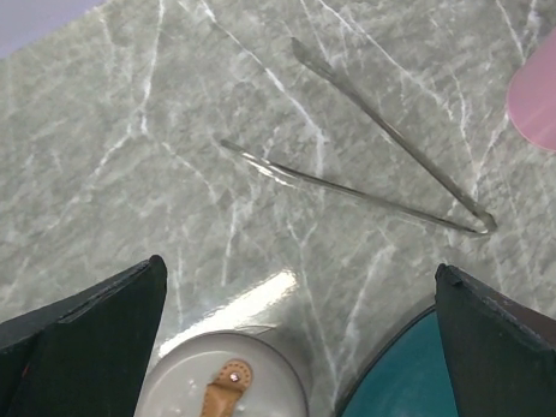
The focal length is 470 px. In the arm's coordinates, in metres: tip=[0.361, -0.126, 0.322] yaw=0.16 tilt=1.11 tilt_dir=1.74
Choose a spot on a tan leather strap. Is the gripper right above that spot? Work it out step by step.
Tan leather strap: pixel (232, 381)
Where the gripper would land: (317, 308)
Offset right in the image ≈ -0.047 m
Offset up in the image ≈ -0.049 m
Image right, in the arm's axes = (cos(yaw), sin(yaw)) = (cos(0.16), sin(0.16)) = (0.987, 0.159)
Image up, in the arm's axes = (-sin(yaw), cos(yaw)) = (-0.159, 0.987)
Move = offset right * image right + offset up * image up = -0.047 * (0.987, 0.159) + (-0.049) * (-0.159, 0.987) = (-0.039, -0.056) m
New position = tip + move = (0.361, -0.126) + (-0.039, -0.056) = (0.322, -0.182) m
Distance to move = sqrt((-0.039)^2 + (-0.056)^2) = 0.068 m
Lined up (within 0.02 m)? 0.068 >= 0.02, so no
